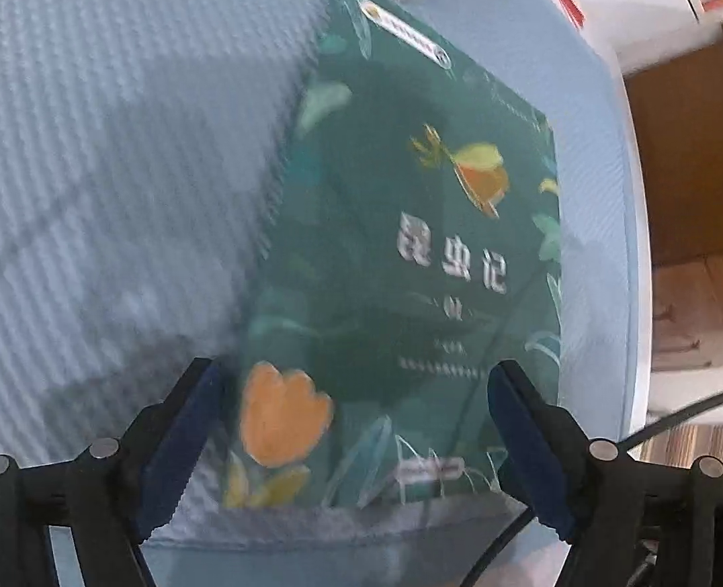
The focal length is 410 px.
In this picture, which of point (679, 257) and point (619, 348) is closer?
point (619, 348)

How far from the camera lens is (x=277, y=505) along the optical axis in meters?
0.12

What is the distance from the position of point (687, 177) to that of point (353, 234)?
21.76 inches

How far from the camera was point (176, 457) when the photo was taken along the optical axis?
0.08 meters

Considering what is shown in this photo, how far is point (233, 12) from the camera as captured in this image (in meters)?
0.13

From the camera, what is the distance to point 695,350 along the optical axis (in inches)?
33.77

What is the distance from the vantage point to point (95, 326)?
97 mm

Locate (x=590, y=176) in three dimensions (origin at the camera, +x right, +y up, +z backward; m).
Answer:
(0.187, 0.091, -0.289)

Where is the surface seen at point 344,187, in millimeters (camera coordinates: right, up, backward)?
(-6, 37, -143)

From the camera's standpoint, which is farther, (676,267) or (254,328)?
(676,267)

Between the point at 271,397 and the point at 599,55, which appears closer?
the point at 271,397

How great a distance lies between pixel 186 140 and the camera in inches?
4.56

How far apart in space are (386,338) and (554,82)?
10.59 inches

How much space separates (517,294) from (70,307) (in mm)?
186

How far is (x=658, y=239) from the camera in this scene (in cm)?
45.2

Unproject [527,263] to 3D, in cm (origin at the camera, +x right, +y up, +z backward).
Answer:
(8.6, 1.4, -20.2)

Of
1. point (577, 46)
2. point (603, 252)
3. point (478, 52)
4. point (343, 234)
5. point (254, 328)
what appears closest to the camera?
point (254, 328)

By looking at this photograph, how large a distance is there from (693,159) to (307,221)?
22.99 inches

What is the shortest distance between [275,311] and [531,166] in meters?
0.17

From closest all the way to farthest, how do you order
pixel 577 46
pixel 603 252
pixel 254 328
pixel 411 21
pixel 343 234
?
pixel 254 328, pixel 343 234, pixel 411 21, pixel 603 252, pixel 577 46

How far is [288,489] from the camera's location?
123mm

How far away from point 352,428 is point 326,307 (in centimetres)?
4.3

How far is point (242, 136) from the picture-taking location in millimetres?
127
